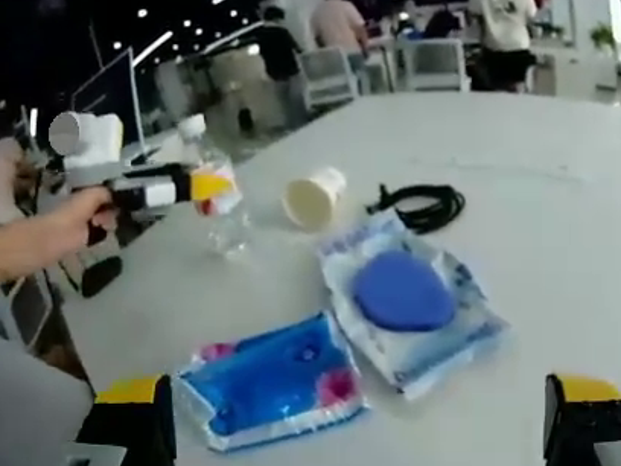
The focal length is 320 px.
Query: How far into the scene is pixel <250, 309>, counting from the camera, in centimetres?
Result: Looks like 33.0 cm.
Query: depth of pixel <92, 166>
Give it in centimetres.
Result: Close to 25.4 cm.
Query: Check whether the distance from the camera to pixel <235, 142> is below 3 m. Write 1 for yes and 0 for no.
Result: 0
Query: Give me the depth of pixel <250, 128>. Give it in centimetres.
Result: It's about 481.0 cm away.
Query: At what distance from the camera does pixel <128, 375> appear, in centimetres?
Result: Depth: 29.2 cm.
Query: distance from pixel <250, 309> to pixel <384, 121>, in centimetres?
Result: It comes to 64.3 cm.
